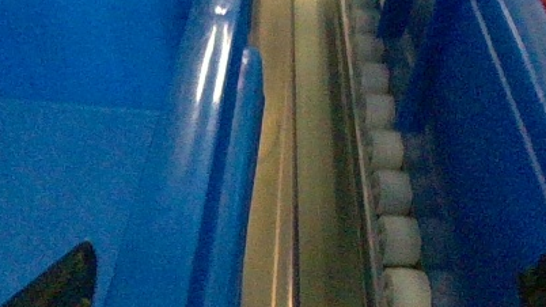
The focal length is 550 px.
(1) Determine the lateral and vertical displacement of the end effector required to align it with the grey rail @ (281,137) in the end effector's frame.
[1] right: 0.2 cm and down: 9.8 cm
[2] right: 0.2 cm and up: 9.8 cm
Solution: 1
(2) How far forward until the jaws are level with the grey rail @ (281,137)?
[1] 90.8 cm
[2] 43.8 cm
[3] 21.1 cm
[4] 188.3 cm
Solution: 3
